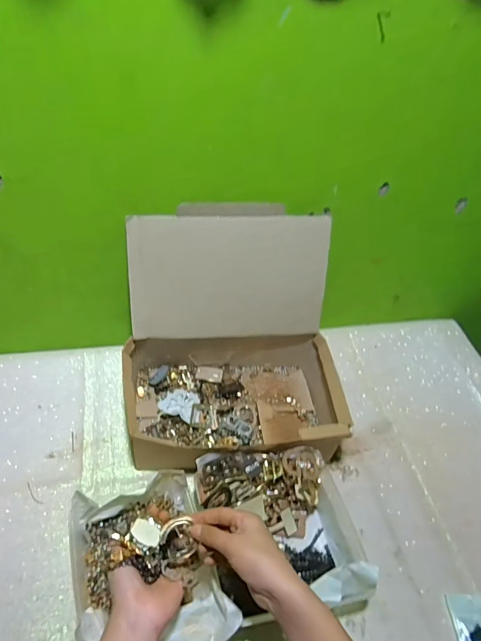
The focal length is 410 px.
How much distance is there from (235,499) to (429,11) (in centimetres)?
62.4

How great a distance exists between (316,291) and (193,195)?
0.809 ft

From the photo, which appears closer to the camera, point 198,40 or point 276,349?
point 198,40

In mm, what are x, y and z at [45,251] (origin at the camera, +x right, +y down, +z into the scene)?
(-294, -100, 603)

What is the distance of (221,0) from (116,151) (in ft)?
0.65

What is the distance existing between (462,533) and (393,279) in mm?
470

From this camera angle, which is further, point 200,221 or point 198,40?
point 200,221

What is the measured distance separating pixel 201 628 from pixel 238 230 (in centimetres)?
53.1

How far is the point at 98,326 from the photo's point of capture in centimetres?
70.0

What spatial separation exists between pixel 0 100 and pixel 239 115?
28.4 cm

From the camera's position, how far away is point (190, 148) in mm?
560

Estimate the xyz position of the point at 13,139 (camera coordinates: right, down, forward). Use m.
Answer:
(-0.282, -0.220, 0.508)

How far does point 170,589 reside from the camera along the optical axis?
0.39 metres

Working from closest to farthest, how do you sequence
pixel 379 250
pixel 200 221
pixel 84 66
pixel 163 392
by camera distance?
1. pixel 84 66
2. pixel 200 221
3. pixel 163 392
4. pixel 379 250

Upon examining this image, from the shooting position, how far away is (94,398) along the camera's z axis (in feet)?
2.26

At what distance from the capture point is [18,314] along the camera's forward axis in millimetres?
676

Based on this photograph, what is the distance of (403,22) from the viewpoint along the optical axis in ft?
1.70

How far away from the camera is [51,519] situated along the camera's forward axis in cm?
54.1

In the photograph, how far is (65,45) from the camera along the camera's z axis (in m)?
0.46

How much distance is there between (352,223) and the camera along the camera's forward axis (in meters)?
0.83

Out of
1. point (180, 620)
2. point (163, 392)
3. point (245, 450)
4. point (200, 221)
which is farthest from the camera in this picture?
point (163, 392)

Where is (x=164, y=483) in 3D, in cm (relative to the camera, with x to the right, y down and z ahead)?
(-10.6, 22.8, 54.0)

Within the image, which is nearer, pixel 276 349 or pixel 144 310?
pixel 144 310
